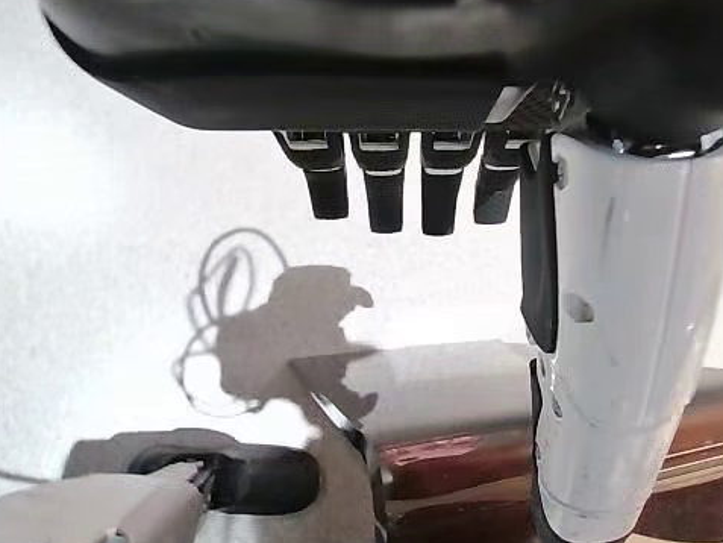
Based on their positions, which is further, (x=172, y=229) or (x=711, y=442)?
(x=172, y=229)

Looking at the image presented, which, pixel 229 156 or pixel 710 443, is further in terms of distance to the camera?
pixel 229 156

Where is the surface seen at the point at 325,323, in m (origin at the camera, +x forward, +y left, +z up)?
(0.539, 0.038, -0.057)

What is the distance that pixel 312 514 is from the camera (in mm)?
491

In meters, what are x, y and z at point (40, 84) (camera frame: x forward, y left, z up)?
(0.539, 0.327, 0.192)

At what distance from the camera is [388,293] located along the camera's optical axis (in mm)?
563

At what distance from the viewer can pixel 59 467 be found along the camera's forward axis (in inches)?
18.27

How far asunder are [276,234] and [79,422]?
0.249 metres

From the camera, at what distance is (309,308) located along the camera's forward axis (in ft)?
1.771

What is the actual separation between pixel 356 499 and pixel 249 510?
4.25 inches

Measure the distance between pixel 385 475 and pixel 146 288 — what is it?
0.397 meters

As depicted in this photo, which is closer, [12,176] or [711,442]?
[711,442]

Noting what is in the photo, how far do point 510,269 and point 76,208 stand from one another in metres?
0.478

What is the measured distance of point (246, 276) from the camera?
0.535 meters

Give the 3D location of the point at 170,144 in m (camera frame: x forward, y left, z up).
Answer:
(0.553, 0.203, 0.137)

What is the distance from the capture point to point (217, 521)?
0.473 meters

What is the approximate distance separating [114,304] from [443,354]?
340mm

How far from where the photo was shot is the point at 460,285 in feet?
1.917

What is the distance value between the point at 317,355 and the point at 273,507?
0.478ft

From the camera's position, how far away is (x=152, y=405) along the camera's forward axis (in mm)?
487

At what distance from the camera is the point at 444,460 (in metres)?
0.191
